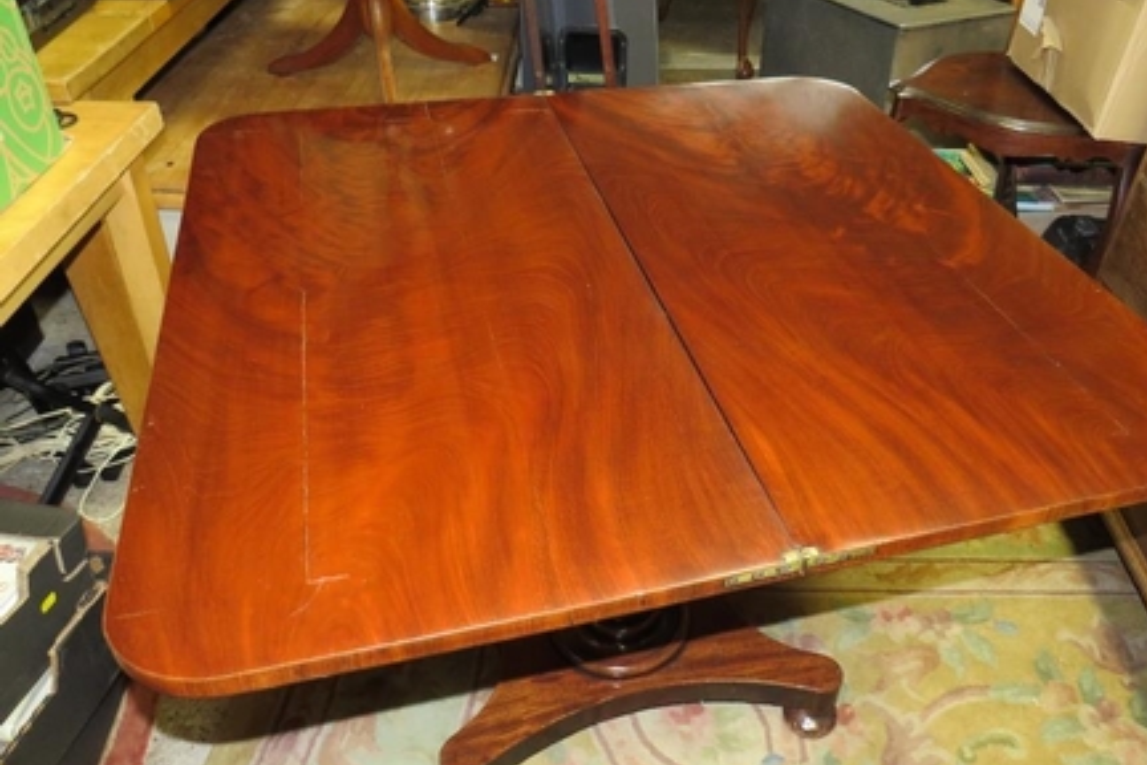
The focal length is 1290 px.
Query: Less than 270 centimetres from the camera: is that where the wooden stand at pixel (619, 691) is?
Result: yep
